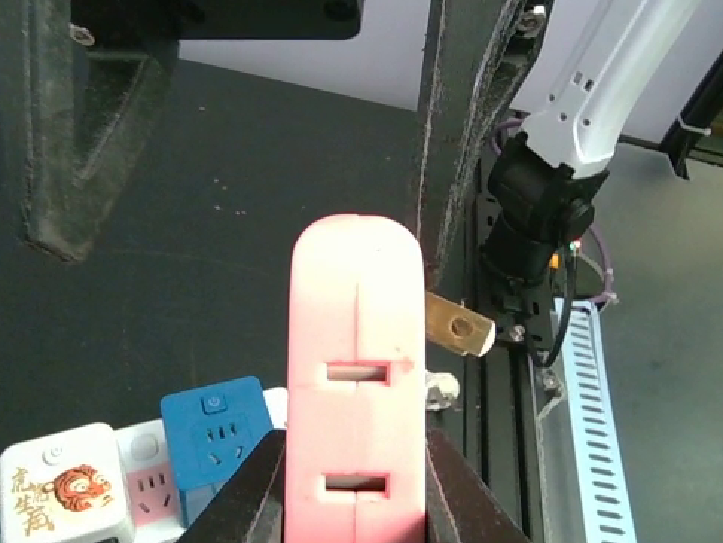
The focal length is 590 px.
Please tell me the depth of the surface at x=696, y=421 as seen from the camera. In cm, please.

51.0 cm

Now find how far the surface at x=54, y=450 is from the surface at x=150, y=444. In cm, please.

7.9 cm

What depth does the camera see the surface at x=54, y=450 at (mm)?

303 mm

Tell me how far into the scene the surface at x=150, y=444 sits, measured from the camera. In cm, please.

37.6 cm

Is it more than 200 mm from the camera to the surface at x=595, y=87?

yes

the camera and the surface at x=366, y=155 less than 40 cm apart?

no

